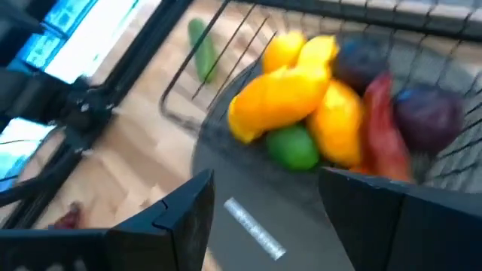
If a photographer sorted just the cucumber and the orange mango into near and far layers, would the cucumber go in the background or the foreground?
Answer:
the background
To centre the red chili at (380, 129), which direction would be productive to pan, left or right?
Answer:
right
Moving straight at a fixed speed, which of the cucumber or the red chili at (380, 129) would take the camera more seconds to touch?
Answer:
the cucumber
Which side of centre, left or right, is the only one the red chili at (380, 129) is absent from?
Answer:
left
Would it be wrong to deny that the orange mango is to the left of the cucumber, from the camera's perspective?
Answer:
no
